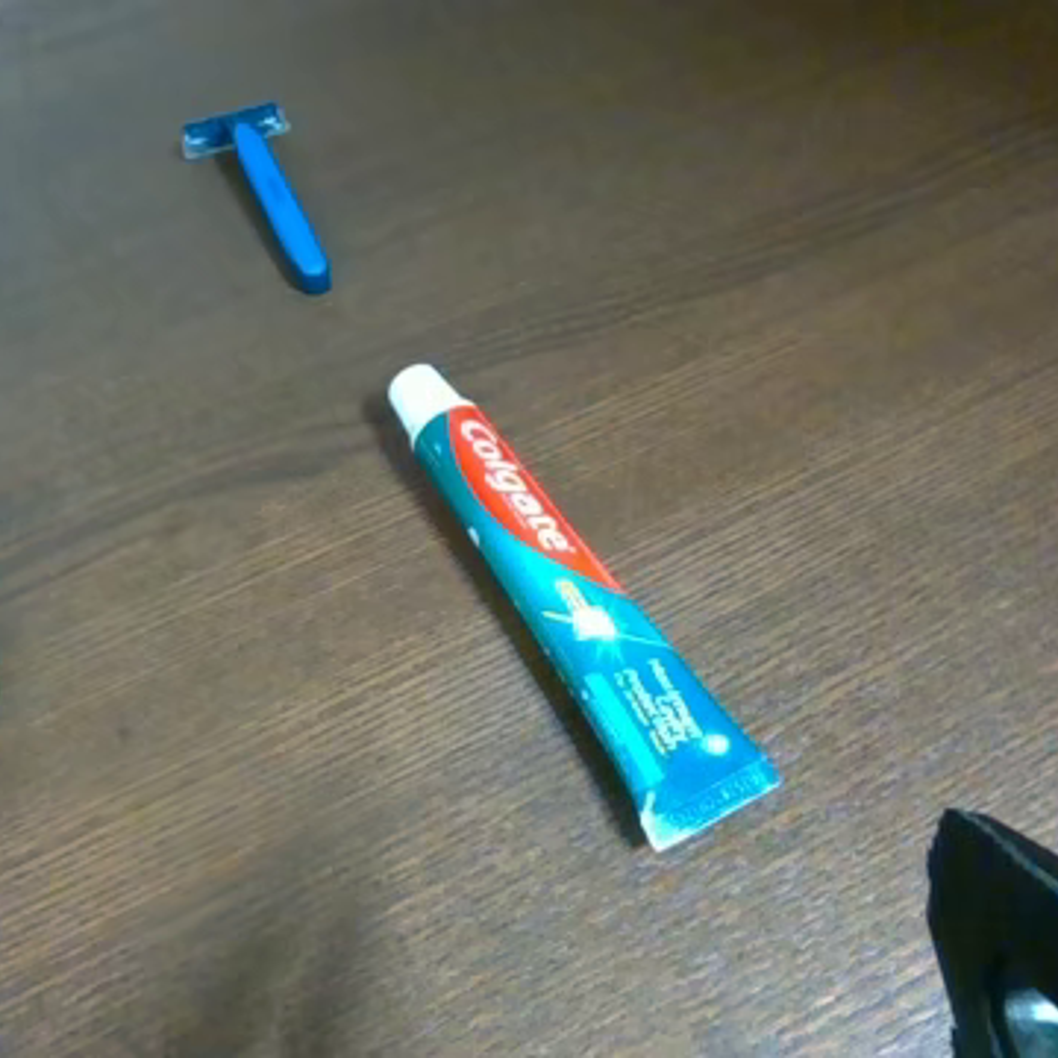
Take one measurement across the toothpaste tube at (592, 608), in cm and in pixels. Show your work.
Physical size ≈ 12.4 cm
Edge pixels: (467, 401), (719, 818)
Size in pixels = √((719 − 467)² + (818 − 401)²) = 487 px
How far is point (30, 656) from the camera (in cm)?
24.7
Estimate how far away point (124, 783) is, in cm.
22.4
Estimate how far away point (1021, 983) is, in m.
0.074
